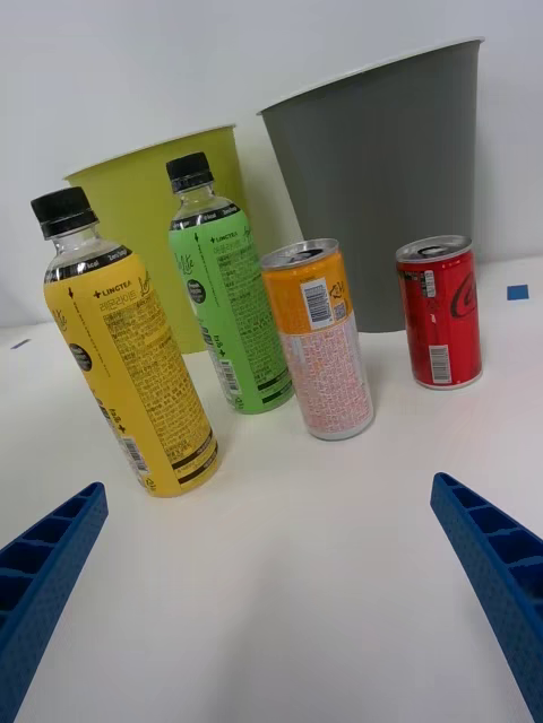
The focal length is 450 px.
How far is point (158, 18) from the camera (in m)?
0.527
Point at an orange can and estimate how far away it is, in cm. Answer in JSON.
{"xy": [318, 337], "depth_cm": 27.9}
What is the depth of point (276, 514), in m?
0.272
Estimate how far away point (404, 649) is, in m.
0.185
